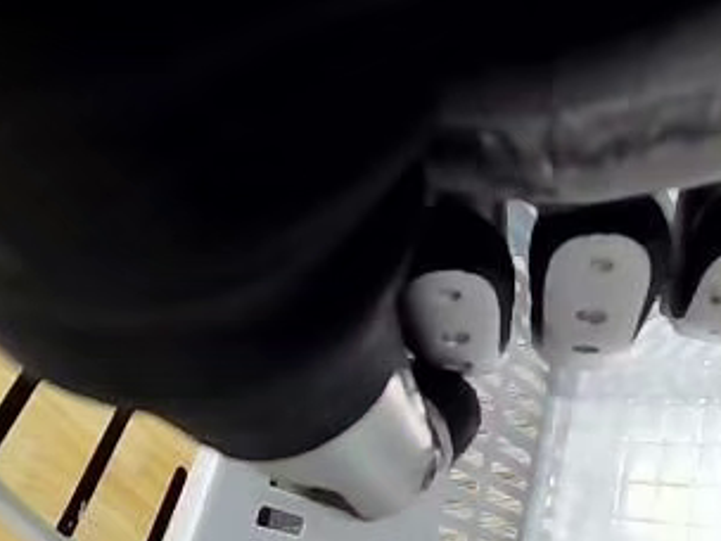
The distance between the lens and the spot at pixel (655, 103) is 0.059 m.
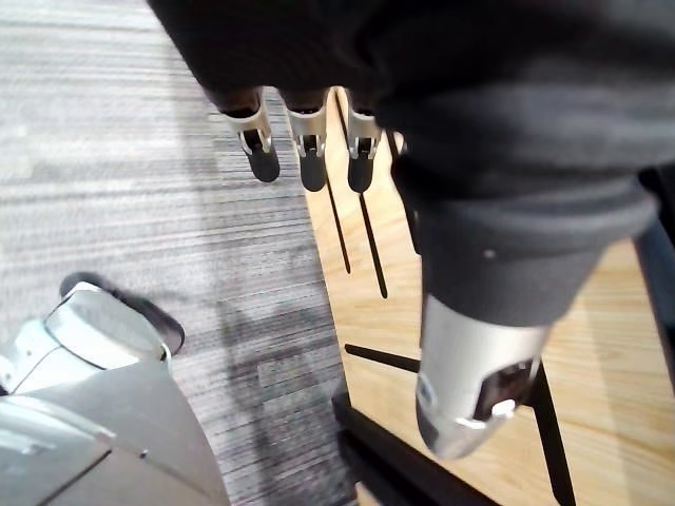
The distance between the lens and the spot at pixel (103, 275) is 0.574 m.
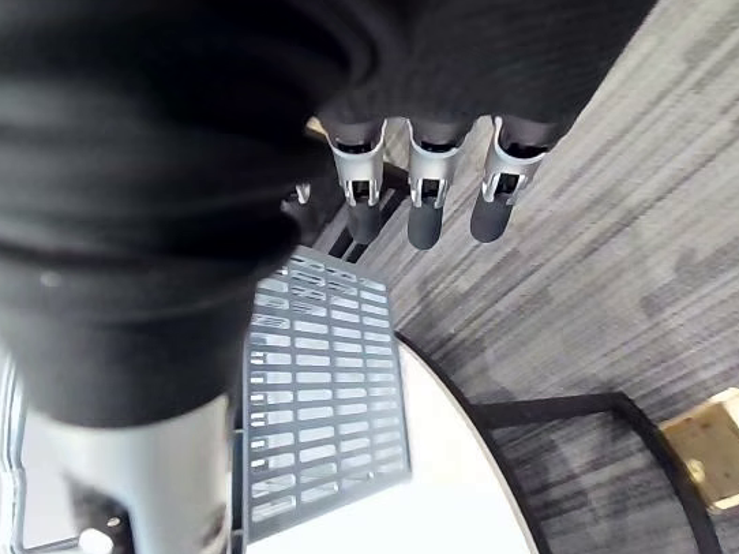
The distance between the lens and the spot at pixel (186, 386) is 0.060 m.
